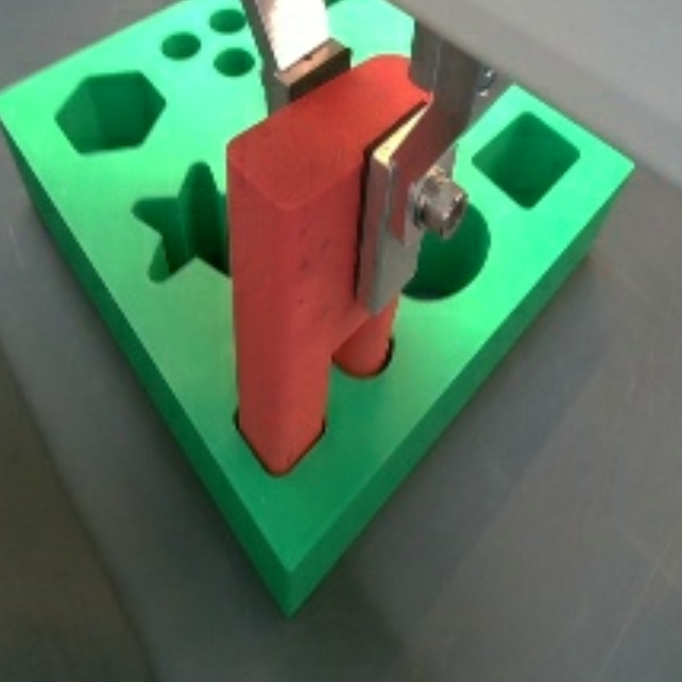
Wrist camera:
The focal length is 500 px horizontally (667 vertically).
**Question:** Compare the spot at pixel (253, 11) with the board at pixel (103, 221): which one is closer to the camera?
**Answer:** spot at pixel (253, 11)

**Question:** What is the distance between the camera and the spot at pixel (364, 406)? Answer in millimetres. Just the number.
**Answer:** 180

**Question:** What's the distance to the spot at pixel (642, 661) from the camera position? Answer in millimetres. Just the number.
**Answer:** 198

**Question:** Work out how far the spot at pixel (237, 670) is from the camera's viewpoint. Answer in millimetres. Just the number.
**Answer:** 181

